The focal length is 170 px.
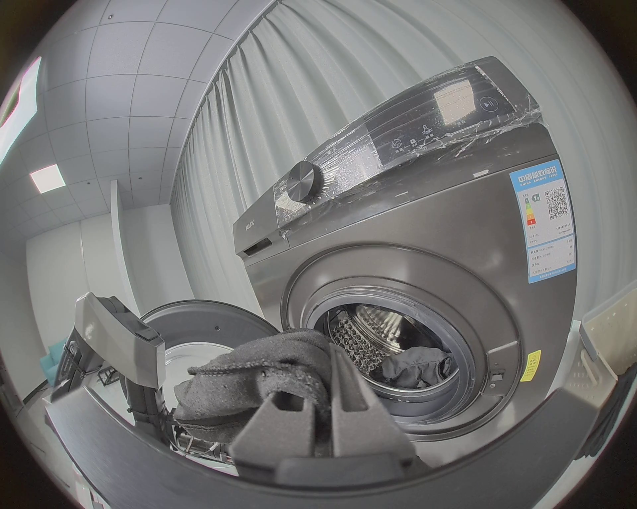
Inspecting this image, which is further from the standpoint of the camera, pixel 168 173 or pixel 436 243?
pixel 168 173

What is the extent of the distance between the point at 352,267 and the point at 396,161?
0.149 m

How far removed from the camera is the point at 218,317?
0.303 m

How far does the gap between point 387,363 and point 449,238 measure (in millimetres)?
466

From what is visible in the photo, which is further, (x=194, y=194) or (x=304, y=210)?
(x=194, y=194)

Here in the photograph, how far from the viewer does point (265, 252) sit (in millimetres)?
347

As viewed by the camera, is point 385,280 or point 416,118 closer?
point 416,118

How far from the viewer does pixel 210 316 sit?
0.972 ft

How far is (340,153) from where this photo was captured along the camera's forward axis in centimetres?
19.5

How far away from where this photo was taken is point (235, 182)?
1.306 metres

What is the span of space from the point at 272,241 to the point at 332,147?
0.636 ft

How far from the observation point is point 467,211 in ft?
0.427

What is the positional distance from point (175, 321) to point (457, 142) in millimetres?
490

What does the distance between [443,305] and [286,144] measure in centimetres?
108.3

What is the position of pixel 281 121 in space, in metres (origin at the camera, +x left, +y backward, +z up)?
(0.230, -0.895, 0.822)

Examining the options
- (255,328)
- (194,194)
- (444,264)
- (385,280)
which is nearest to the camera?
(444,264)

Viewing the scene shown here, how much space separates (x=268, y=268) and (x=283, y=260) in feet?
0.210

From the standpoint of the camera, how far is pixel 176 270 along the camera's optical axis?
3087 mm

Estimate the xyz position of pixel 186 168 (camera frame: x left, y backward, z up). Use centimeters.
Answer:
(215.4, -219.9, 140.6)

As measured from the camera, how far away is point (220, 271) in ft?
6.199

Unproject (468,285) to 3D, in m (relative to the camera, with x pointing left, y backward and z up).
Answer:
(-0.164, -0.151, -0.034)

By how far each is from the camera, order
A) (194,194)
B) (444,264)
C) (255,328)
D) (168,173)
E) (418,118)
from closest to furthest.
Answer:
(418,118), (444,264), (255,328), (194,194), (168,173)

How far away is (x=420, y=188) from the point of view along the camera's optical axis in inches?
5.99
